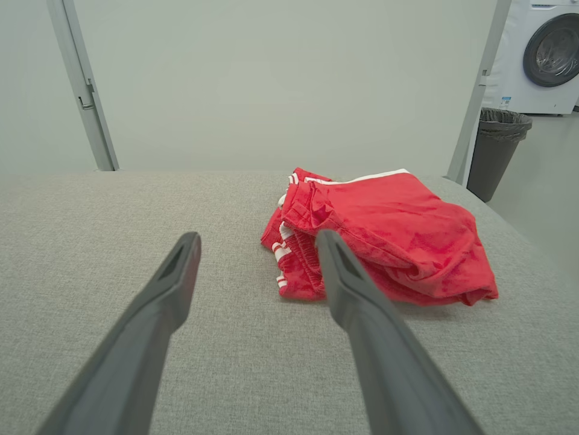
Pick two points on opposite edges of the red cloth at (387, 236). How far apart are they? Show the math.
True span ≈ 18.5 cm
Endpoints: (263, 235), (478, 238)
Apparent span = √((478 - 263)² + (238 - 235)²) = 215 px
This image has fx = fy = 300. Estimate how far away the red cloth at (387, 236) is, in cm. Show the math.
Depth = focal length · true span / apparent span = 300 · 18.5 / 215 = 25.8 cm
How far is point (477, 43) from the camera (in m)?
0.601
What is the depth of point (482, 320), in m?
0.238
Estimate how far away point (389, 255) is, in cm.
21.2
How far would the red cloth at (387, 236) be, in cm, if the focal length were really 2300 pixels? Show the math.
Depth = focal length · true span / apparent span = 2300 · 18.5 / 215 = 197.9 cm
